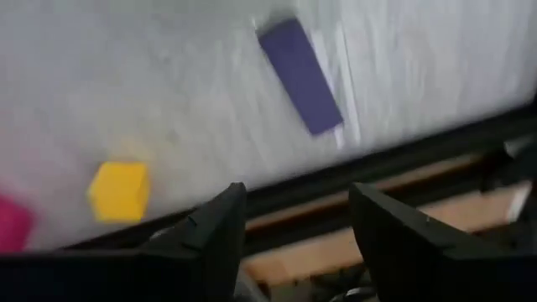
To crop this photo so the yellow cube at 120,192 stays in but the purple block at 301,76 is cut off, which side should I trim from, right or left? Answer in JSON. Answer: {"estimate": "right"}
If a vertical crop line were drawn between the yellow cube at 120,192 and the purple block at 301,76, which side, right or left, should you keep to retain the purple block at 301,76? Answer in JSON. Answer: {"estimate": "right"}
